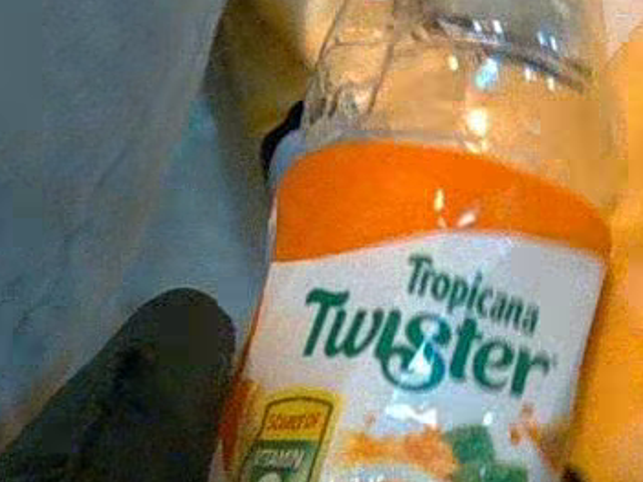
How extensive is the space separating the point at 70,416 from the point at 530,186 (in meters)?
0.060

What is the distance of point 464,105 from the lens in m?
0.098

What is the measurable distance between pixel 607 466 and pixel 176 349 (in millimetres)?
60

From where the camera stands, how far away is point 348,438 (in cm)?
8.2

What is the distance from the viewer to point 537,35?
0.103 meters

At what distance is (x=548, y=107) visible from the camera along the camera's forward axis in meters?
0.100

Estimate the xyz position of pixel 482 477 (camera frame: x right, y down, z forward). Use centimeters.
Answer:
(1.8, 2.7, 8.1)

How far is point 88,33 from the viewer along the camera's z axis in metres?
0.123

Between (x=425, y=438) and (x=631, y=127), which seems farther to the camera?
(x=631, y=127)

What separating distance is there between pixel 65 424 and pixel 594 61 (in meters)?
0.084

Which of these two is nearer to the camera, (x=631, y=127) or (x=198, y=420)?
(x=198, y=420)

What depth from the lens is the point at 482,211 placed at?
0.091 meters

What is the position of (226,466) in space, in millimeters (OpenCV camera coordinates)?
(-11, 27, 90)

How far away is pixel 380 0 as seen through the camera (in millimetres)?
112

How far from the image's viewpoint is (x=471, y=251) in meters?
0.089

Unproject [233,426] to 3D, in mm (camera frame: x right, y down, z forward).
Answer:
(-11, 23, 93)

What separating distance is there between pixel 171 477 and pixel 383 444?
23 mm

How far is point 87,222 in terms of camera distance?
0.128m

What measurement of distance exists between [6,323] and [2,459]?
49mm

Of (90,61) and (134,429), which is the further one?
(90,61)

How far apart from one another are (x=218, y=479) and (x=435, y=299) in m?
0.034
